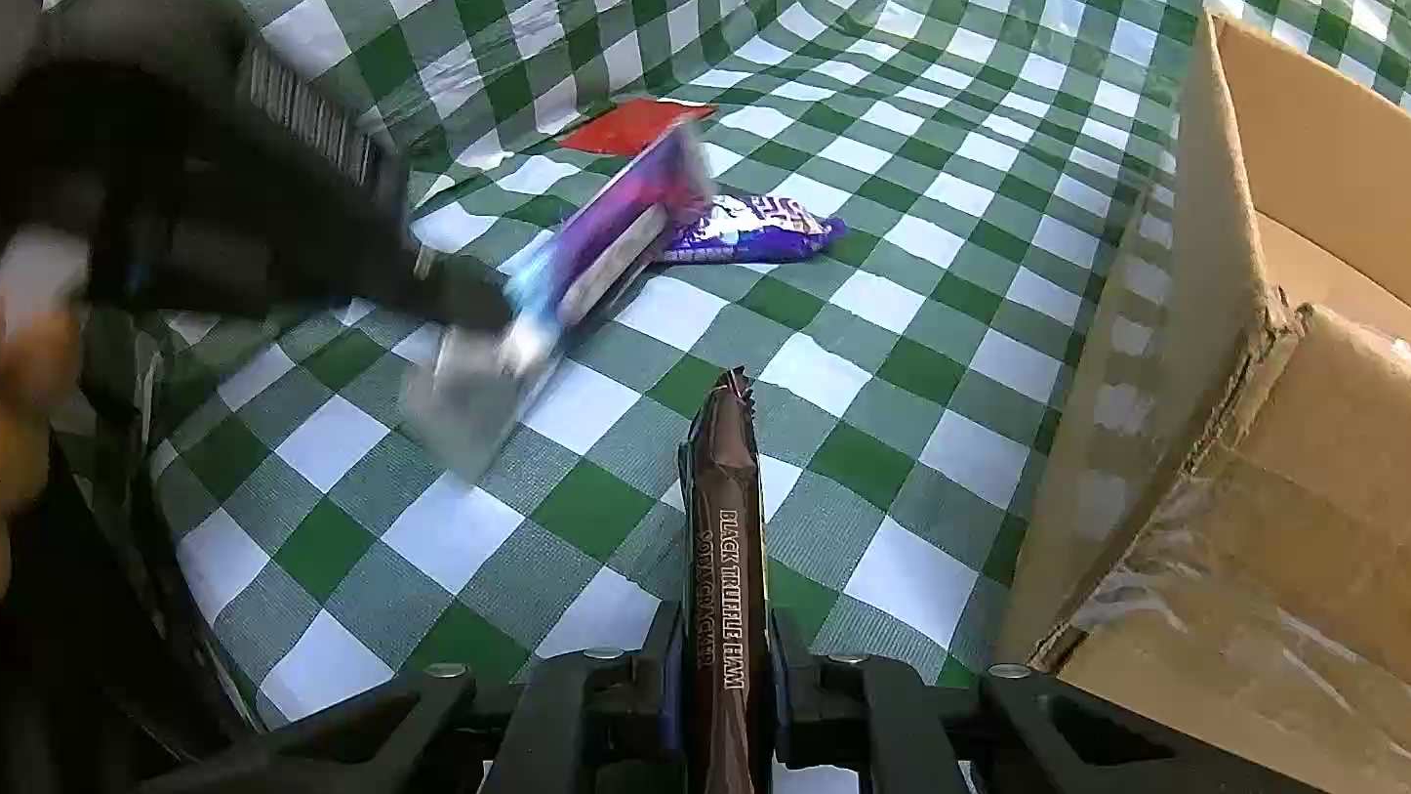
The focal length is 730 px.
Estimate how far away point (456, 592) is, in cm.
19.2
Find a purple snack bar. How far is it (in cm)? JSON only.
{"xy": [737, 229], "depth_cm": 29.1}
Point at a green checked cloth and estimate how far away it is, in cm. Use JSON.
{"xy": [932, 9], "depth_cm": 50.7}
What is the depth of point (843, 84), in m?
0.44
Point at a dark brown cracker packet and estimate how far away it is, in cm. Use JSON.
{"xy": [726, 715], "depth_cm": 11.7}
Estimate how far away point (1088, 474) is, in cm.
16.1
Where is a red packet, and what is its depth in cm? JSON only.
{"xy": [634, 124], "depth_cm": 38.3}
